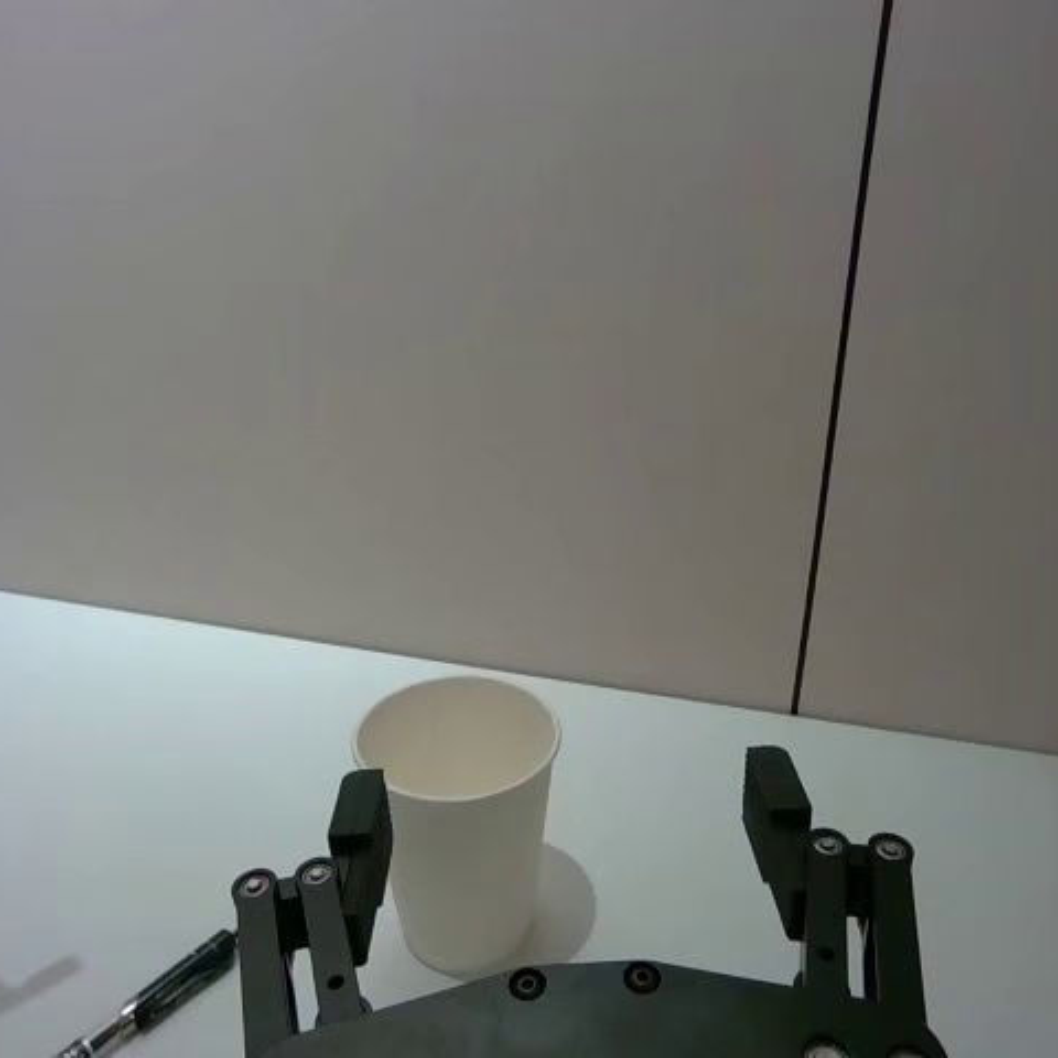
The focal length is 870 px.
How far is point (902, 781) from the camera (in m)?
0.521
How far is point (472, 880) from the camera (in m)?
0.361
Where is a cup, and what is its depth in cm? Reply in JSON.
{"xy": [461, 821], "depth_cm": 34.0}
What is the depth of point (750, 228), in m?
0.466
